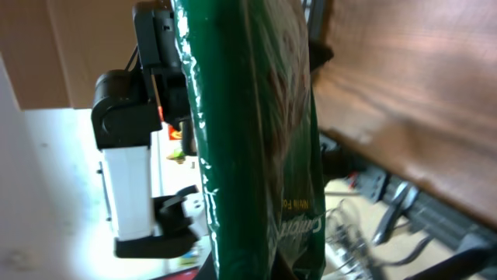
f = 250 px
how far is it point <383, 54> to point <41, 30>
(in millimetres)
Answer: Around 725 mm
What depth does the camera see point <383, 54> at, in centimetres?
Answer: Around 44 cm
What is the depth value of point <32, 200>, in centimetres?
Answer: Around 235 cm
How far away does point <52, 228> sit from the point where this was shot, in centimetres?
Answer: Around 248 cm
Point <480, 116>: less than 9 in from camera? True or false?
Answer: False
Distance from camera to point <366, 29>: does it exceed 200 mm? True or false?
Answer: True
